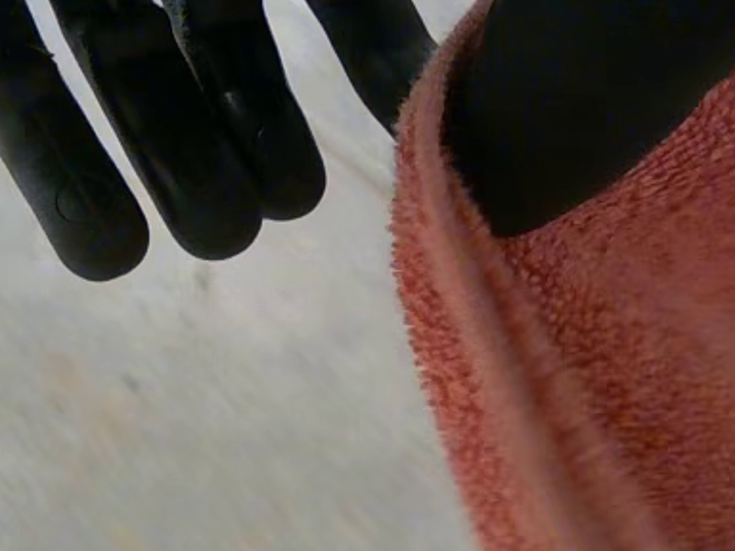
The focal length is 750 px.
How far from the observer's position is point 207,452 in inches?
20.59

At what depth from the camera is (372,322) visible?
54.7 cm

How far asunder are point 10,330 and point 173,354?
136 mm

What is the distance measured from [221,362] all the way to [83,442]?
0.117 metres

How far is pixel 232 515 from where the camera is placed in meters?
0.512

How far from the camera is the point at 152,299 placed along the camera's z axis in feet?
1.829

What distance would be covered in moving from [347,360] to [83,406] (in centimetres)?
19.7

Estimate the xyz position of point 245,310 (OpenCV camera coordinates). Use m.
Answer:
(-0.090, 0.026, 0.551)

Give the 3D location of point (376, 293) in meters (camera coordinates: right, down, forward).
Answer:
(0.005, 0.013, 0.552)

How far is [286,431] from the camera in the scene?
52.5cm

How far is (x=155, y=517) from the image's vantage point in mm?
514

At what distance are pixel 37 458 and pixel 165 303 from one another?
0.478 ft

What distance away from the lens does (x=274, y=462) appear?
20.46 inches

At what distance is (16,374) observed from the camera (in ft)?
1.806

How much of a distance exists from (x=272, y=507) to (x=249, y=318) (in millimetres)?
135

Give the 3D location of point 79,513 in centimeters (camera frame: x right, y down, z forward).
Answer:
(-20.4, 16.9, 51.7)

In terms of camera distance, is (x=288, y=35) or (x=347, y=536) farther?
(x=288, y=35)

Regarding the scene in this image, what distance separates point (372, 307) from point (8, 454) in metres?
0.288

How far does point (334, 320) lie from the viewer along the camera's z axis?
0.547m
